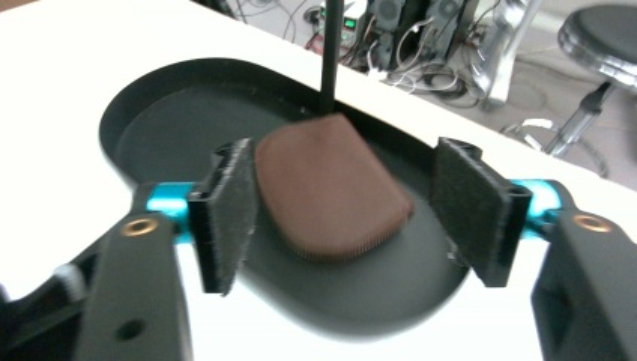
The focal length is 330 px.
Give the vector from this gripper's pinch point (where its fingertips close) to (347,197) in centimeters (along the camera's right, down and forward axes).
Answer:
(1.0, 0.4, 9.2)

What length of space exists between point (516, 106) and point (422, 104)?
1.310 m

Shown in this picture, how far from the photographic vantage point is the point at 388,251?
0.212m

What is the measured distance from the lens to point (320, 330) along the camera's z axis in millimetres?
183

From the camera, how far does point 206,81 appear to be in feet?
1.028

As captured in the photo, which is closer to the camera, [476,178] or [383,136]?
[476,178]

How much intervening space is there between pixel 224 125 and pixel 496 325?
24.6cm

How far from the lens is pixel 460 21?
4.586 ft

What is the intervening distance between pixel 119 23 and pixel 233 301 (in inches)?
15.39

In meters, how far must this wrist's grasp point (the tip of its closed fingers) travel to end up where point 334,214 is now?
0.085

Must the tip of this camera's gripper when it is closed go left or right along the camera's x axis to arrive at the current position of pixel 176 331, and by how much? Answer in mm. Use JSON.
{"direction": "left", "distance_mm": 30}

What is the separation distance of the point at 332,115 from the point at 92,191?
0.616 ft

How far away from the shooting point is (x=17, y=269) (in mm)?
198

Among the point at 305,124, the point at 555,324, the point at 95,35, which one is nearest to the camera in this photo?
the point at 555,324

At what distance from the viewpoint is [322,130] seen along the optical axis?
24.3 centimetres

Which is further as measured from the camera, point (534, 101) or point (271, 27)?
point (271, 27)

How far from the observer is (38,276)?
19.7 centimetres

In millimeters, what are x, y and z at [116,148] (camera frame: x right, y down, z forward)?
(-160, -25, 257)

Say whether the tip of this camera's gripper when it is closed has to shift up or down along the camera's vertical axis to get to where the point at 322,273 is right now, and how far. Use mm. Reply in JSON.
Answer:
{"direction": "down", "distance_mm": 50}

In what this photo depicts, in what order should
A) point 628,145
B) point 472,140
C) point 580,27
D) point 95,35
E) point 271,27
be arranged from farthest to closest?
point 271,27, point 628,145, point 580,27, point 95,35, point 472,140

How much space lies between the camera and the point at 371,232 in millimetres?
191

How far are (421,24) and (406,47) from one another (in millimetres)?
108

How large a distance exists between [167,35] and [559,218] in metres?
0.430

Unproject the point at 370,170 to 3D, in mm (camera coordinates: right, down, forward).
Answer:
(35, -6, 220)

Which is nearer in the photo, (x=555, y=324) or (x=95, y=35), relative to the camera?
(x=555, y=324)

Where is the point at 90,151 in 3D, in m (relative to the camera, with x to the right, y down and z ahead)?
(-0.184, -0.023, 0.263)

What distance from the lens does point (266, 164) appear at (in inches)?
8.62
